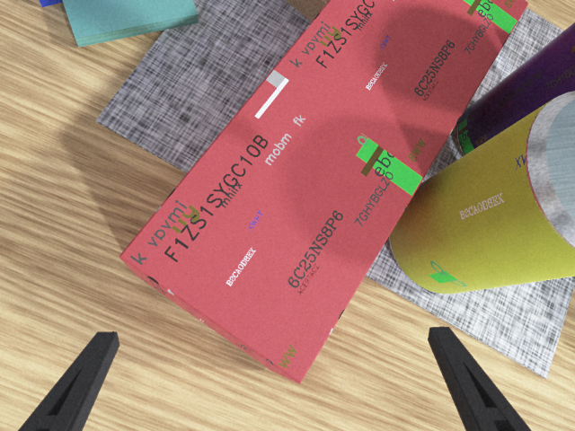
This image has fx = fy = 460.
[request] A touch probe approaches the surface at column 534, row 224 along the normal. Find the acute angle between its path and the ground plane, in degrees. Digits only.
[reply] 0
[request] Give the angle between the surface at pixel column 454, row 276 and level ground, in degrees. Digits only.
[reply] 90
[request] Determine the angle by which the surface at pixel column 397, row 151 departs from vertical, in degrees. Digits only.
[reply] 90
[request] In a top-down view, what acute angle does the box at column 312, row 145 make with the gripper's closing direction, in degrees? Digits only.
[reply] 55
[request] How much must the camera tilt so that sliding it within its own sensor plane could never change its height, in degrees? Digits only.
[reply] 18
